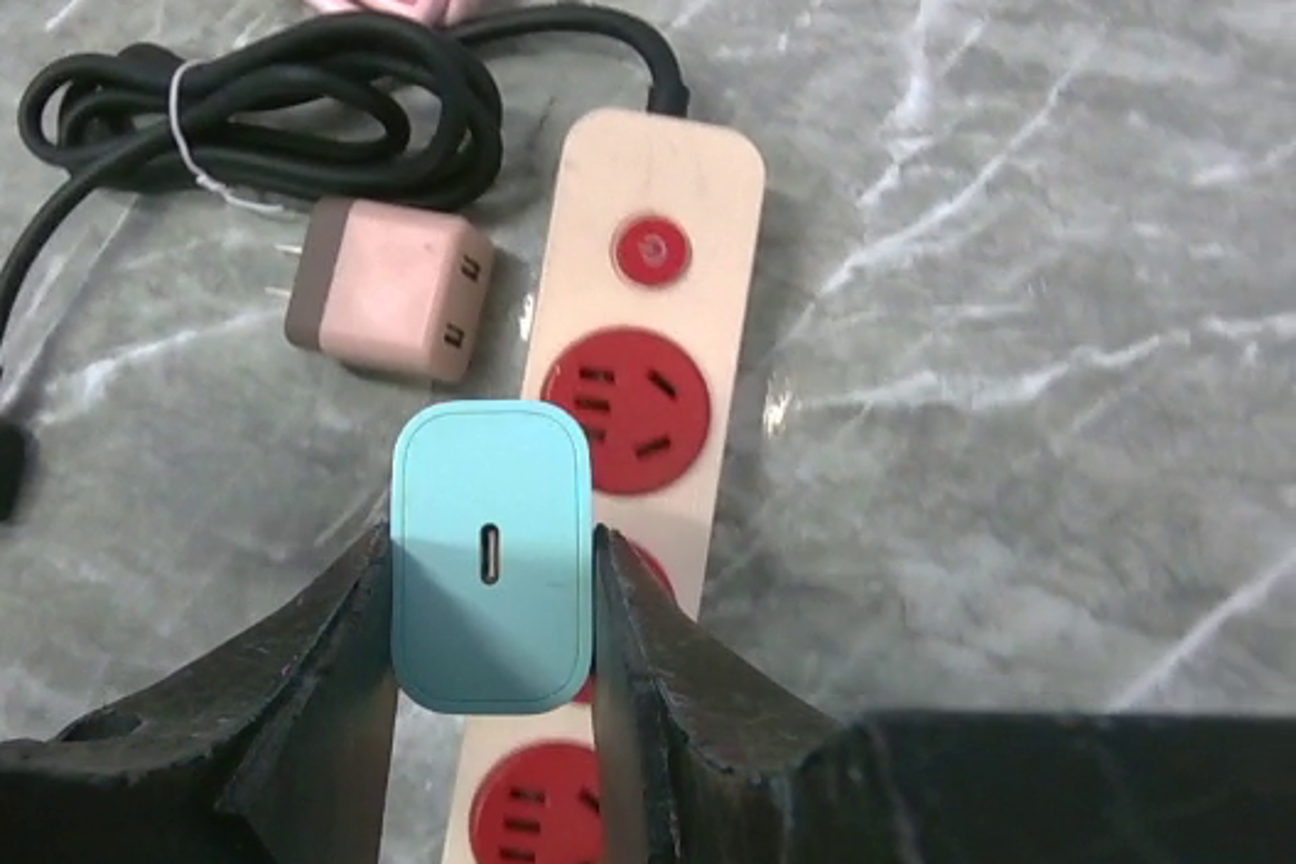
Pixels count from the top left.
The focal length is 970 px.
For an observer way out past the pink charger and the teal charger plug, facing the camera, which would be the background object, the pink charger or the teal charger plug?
the teal charger plug
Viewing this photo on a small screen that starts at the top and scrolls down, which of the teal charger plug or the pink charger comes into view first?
the pink charger
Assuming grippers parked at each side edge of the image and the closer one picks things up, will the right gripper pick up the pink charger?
no
